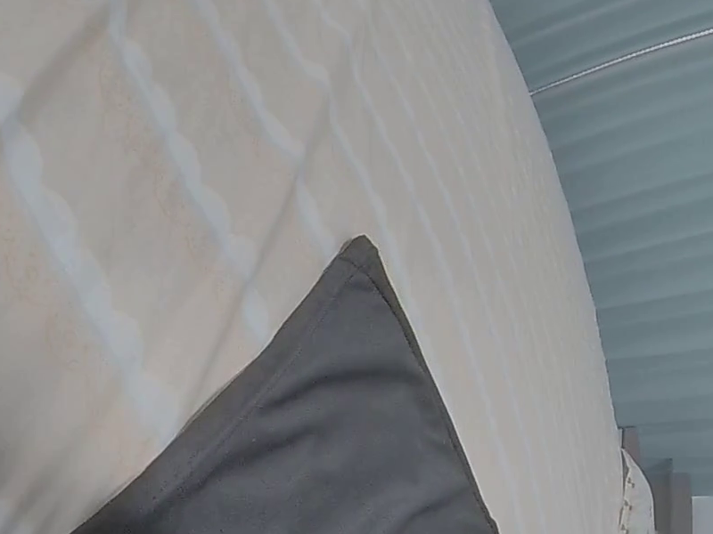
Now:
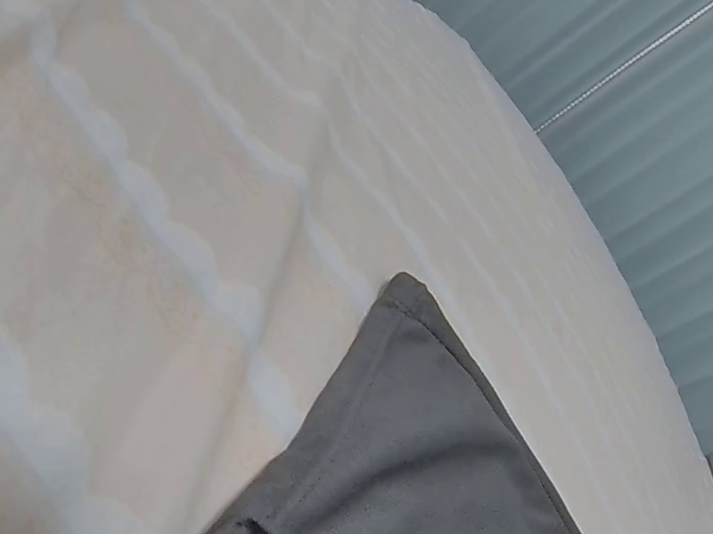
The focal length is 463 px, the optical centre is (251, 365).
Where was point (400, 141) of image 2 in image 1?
[389, 110]
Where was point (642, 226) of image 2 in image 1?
[611, 205]
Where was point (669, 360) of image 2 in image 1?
[606, 334]
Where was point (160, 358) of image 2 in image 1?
[190, 287]
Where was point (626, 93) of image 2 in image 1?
[627, 80]
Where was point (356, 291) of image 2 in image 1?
[324, 247]
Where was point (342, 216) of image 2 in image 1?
[325, 183]
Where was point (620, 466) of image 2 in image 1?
[519, 414]
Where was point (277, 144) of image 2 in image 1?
[285, 117]
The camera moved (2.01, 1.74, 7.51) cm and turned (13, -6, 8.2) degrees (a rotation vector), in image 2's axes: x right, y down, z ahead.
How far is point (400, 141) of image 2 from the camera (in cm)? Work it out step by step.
Match in image 1: (389, 110)
Lens distortion: too large to triangulate
Estimated depth ≈ 33.7 cm
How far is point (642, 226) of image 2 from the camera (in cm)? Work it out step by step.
Match in image 1: (611, 205)
Lens distortion: too large to triangulate
Estimated depth ≈ 113.3 cm
